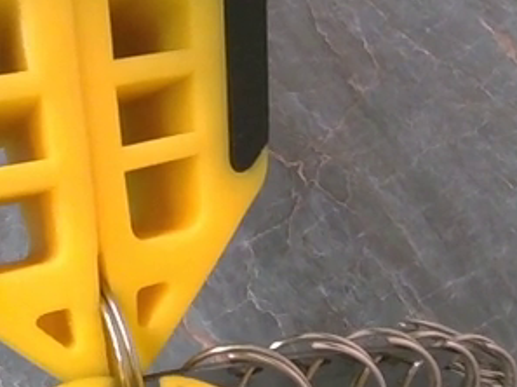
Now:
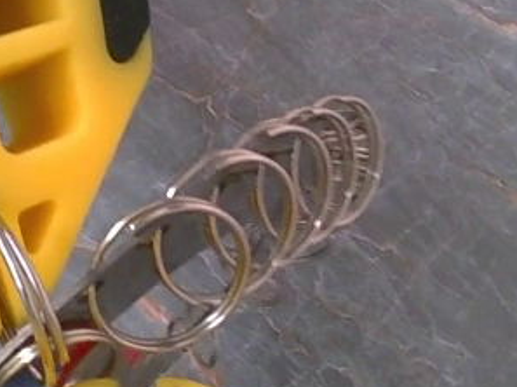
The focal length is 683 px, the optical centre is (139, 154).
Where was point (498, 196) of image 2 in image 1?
out of view
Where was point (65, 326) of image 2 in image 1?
moved
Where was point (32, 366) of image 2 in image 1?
moved
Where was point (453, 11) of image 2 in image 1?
out of view
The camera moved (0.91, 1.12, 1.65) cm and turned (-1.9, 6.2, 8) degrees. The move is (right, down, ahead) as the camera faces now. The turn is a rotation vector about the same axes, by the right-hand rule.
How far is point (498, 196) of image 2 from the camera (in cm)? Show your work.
Same point in image 1: out of view, so can't triangulate
Depth ≈ 30.4 cm
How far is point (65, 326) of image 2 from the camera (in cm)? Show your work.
Same point in image 1: it moved, so can't triangulate
Depth ≈ 9.4 cm
